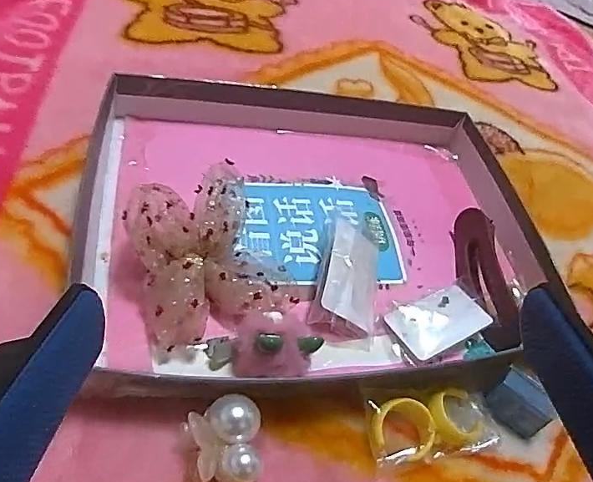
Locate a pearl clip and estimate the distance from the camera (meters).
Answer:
(231, 442), 0.222 meters

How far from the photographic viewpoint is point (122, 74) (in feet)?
1.128

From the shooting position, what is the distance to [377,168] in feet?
1.331

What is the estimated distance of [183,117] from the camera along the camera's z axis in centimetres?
37.8

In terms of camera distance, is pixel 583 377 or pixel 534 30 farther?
pixel 534 30

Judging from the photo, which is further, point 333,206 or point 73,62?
point 73,62

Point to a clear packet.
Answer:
(348, 279)

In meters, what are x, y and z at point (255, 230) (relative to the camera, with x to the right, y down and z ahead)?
(-0.026, -0.006, 0.331)

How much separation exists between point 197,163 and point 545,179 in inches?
13.13

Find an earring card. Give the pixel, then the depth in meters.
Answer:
[436, 325], 0.307 meters

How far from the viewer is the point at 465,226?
36.2cm

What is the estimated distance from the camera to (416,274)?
34.3cm

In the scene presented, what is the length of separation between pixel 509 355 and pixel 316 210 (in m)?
0.162

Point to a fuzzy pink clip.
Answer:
[269,350]

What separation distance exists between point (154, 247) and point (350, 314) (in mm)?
116

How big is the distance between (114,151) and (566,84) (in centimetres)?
59.4

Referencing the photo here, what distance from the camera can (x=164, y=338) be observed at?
10.09 inches

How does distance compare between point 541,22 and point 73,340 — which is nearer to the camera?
point 73,340

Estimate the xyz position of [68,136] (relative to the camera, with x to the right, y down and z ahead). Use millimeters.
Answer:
(-166, -71, 343)

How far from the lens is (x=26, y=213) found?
0.969ft

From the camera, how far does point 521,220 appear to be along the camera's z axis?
1.194ft

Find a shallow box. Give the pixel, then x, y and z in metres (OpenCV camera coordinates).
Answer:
[286, 108], at (-0.008, -0.103, 0.392)

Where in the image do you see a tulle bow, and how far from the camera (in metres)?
(190, 258), 0.276 metres
